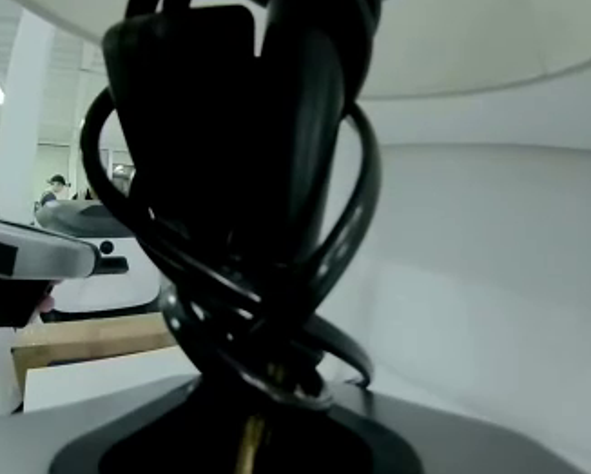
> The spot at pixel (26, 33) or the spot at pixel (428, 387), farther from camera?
The spot at pixel (26, 33)
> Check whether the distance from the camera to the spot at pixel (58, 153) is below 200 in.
Yes
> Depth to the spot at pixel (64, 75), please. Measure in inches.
80.9 in
